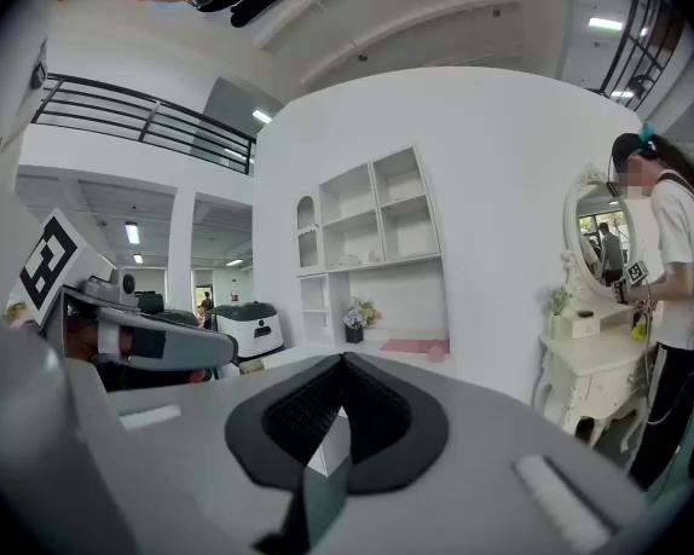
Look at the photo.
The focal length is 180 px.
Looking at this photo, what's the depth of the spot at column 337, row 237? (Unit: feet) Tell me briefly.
4.3 ft or so.
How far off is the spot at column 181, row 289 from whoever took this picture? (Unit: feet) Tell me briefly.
Roughly 4.5 ft.
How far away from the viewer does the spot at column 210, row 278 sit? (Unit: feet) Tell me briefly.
The spot at column 210, row 278 sits about 16.6 ft away.
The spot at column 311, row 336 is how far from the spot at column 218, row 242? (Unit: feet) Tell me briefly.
11.3 ft or so.
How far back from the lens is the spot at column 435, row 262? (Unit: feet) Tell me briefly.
Its depth is about 3.4 ft.
